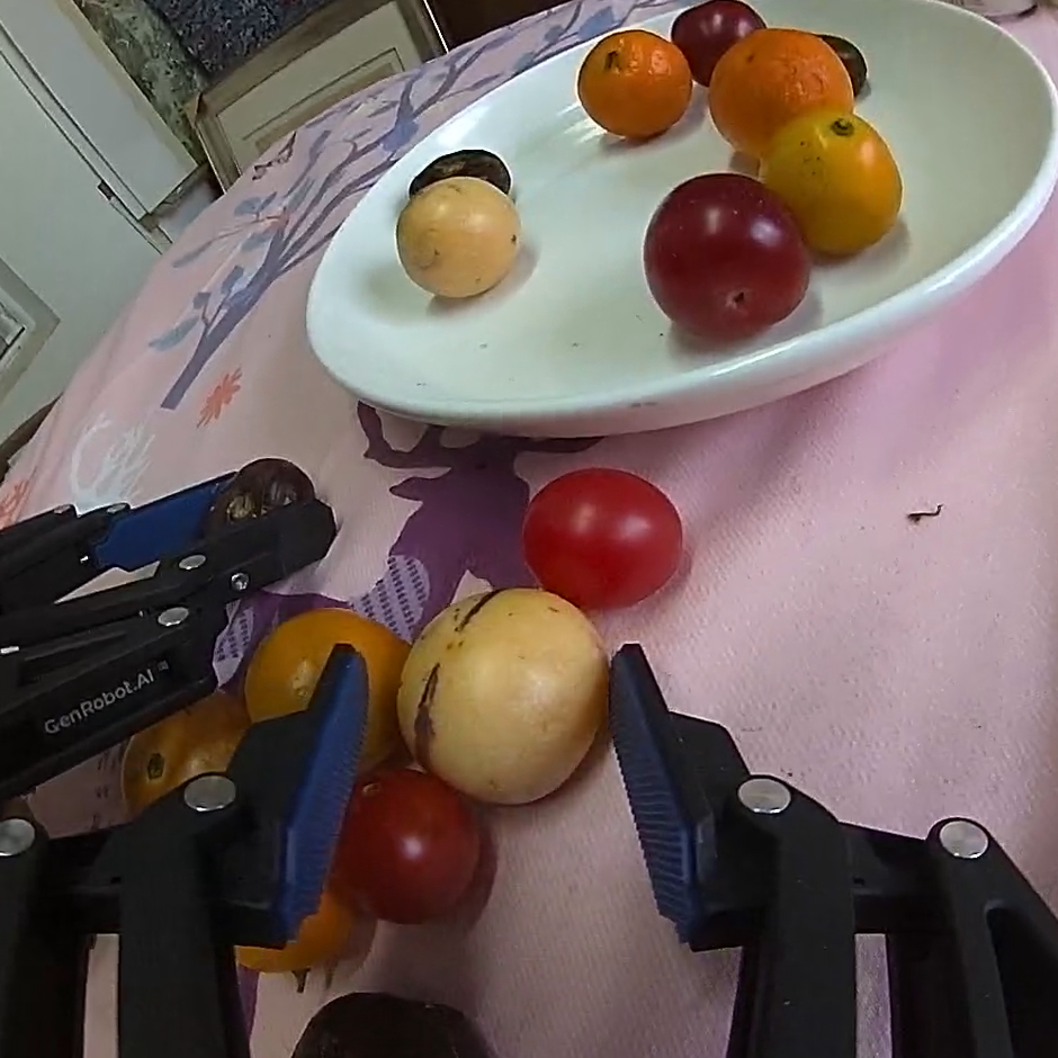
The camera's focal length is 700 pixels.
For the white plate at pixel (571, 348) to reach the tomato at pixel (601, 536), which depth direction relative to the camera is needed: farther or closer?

Closer

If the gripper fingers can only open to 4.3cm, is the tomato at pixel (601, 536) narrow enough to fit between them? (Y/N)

Y

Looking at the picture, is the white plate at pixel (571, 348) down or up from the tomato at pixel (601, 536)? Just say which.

Up

